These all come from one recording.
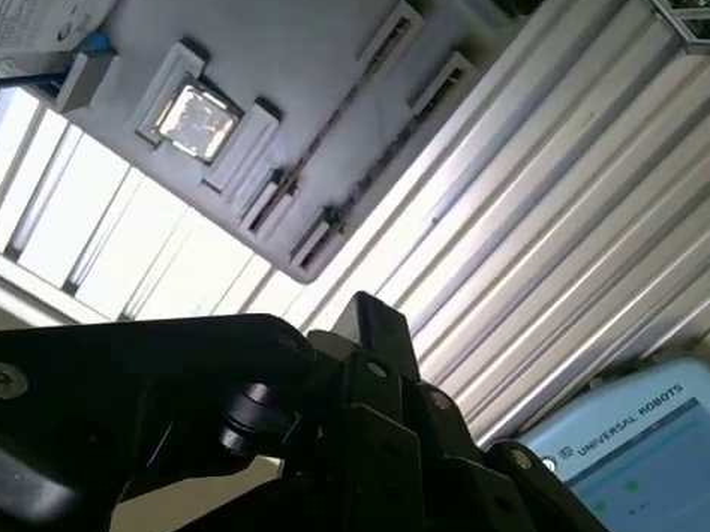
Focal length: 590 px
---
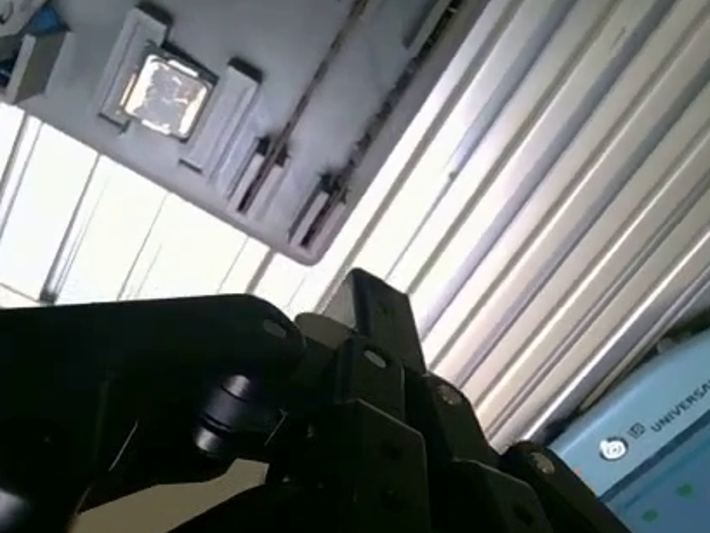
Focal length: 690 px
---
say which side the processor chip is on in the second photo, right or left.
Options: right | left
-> left
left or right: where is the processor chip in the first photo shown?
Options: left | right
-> left
